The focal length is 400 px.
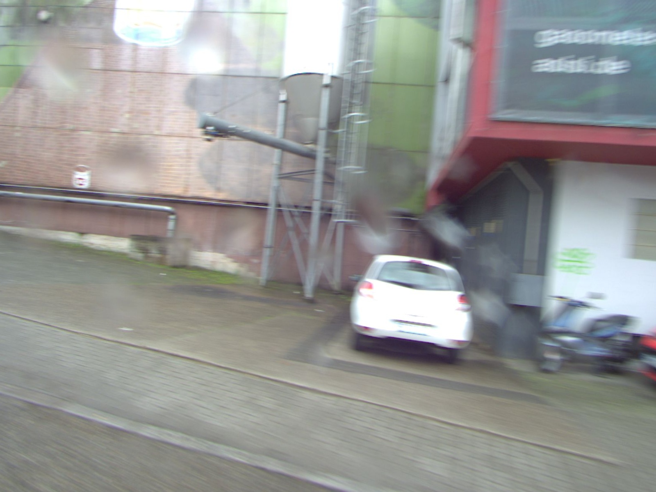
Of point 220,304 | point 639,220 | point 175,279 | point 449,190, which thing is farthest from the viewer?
point 175,279

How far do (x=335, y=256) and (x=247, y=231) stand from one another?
3435 mm

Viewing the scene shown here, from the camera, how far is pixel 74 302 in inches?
297

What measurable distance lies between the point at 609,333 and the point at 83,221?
17373 mm

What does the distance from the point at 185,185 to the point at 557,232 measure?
1323 centimetres

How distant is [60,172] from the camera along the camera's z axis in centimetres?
1667

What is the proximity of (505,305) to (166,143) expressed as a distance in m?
13.9

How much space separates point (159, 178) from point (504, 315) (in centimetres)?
1380

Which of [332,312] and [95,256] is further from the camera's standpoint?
[95,256]

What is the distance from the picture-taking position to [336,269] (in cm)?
1463

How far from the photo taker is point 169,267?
47.2ft

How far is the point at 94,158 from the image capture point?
648 inches

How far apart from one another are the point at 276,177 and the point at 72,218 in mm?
9018

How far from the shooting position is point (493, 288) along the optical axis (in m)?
7.65

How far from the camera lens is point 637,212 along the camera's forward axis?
6753 mm

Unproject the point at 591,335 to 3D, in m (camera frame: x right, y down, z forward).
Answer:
(4.05, 1.33, 6.08)

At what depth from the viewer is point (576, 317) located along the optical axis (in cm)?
595

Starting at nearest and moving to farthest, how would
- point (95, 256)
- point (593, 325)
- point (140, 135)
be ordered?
point (593, 325), point (95, 256), point (140, 135)

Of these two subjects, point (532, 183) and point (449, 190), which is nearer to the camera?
point (532, 183)

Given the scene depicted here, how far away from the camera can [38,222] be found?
1645cm

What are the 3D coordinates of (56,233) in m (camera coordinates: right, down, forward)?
(-10.73, -0.44, 16.33)

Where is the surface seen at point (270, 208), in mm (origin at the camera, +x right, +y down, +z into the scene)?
(-1848, -1157, 13213)

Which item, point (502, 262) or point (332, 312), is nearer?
point (502, 262)
